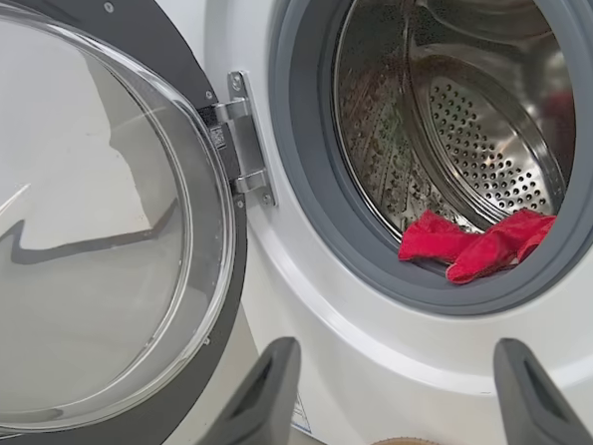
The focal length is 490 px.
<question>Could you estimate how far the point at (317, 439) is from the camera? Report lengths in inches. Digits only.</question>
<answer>27.7</answer>
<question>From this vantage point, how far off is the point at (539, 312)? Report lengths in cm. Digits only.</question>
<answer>37.7</answer>
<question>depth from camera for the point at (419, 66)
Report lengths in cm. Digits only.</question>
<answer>70.9</answer>
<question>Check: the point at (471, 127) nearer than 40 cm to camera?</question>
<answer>Nope.</answer>
